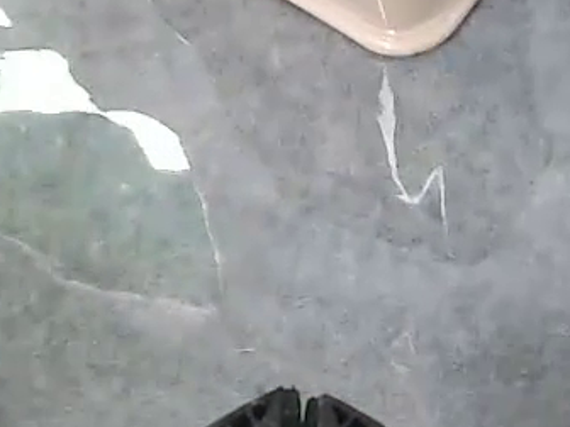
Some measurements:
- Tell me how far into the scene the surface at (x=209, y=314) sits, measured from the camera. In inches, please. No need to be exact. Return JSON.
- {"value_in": 8}
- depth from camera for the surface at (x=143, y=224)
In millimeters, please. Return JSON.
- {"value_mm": 228}
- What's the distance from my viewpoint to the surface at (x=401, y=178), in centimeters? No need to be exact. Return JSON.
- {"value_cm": 21}
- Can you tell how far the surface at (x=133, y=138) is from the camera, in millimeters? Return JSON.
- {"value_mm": 241}
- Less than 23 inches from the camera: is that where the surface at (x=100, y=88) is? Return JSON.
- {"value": true}
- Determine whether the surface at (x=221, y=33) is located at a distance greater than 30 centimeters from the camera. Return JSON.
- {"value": false}
